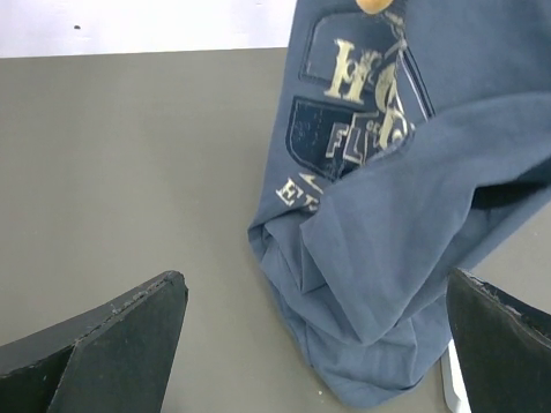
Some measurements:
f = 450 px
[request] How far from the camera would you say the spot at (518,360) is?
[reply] 0.091 m.
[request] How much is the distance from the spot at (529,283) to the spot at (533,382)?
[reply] 0.433 m.
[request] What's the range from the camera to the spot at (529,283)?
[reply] 0.455 m.
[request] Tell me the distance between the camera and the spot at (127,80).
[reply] 0.577 m.
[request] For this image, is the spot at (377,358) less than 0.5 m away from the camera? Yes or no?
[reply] Yes.
